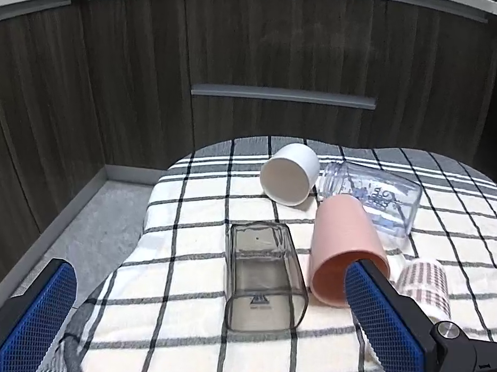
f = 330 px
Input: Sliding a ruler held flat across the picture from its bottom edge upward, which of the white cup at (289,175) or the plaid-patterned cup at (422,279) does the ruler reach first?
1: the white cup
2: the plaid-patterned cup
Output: 2
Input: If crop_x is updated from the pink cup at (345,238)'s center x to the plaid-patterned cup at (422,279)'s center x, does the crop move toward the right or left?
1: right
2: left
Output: 1
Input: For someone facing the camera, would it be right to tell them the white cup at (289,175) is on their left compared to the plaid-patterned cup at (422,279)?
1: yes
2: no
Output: 2
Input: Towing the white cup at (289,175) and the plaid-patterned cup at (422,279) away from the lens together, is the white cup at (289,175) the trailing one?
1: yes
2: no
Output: 2
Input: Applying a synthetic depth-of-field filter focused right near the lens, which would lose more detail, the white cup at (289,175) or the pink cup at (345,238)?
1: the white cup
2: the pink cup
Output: 1
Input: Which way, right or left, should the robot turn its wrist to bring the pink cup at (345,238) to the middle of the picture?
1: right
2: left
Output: 1
